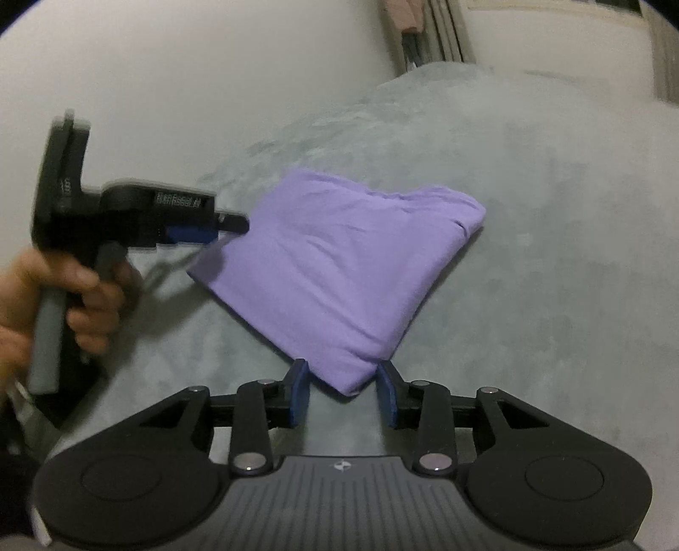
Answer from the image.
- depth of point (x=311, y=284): 21 centimeters
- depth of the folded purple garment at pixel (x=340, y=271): 21 centimeters
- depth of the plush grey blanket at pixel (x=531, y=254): 19 centimeters
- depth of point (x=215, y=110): 107 centimeters
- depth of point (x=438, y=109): 52 centimeters
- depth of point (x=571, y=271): 17 centimeters
